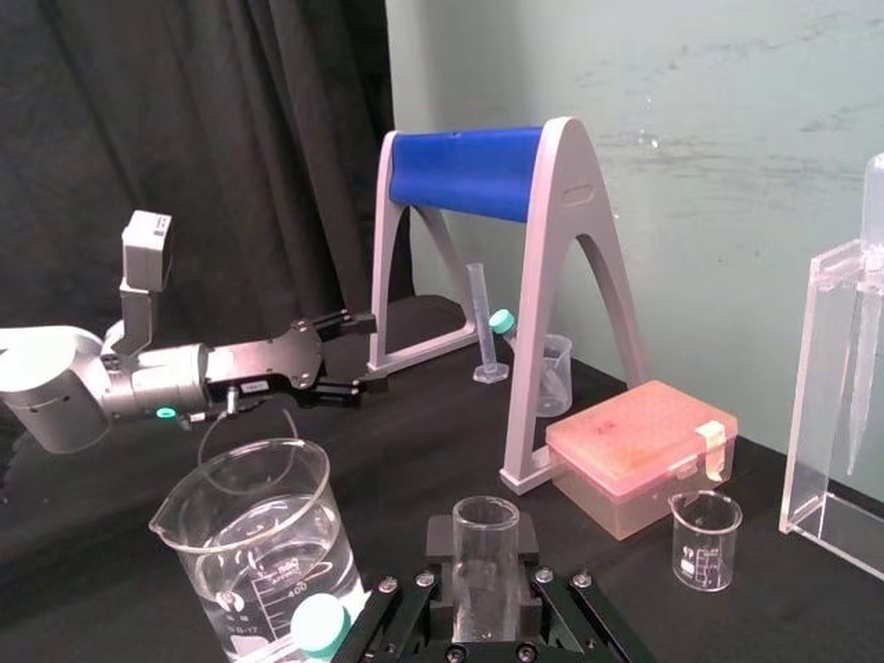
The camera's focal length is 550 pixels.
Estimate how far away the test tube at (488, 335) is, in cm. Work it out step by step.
Actual size ≈ 11.3 cm
Edge pixels: (485, 283), (491, 382)
Apparent size = sqrt((491 - 485)^2 + (382 - 283)^2) = 99 px
Distance from the camera = focal length * actual size / apparent size = 550 * 11.3 / 99 = 62.8 cm
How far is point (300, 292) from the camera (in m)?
1.145
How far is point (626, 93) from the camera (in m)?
0.773
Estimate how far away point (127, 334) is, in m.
0.401
